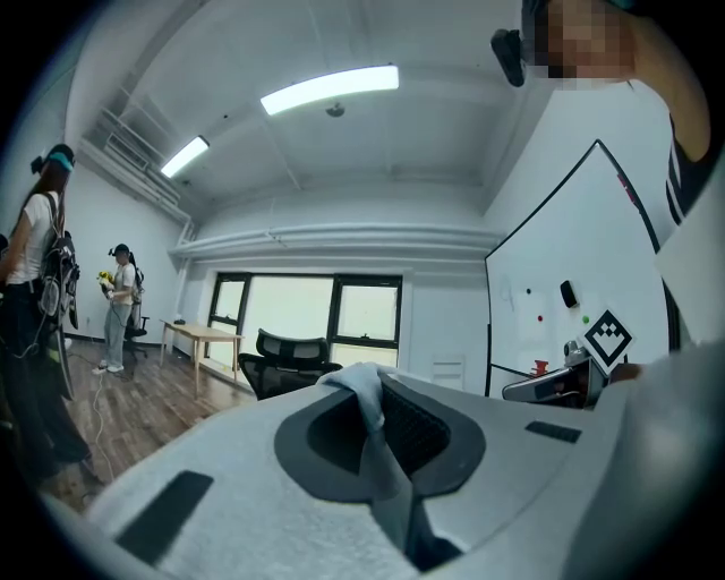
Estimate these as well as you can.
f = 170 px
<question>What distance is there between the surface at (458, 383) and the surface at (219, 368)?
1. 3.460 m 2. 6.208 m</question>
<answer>1</answer>
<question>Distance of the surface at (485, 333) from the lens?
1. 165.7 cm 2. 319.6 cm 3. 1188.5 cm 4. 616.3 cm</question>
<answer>1</answer>
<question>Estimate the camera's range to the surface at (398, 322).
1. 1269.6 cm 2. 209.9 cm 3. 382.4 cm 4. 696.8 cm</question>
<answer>2</answer>
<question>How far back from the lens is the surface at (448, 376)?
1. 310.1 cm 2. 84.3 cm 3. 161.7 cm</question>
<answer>3</answer>
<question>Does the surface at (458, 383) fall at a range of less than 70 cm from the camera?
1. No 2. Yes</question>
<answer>1</answer>
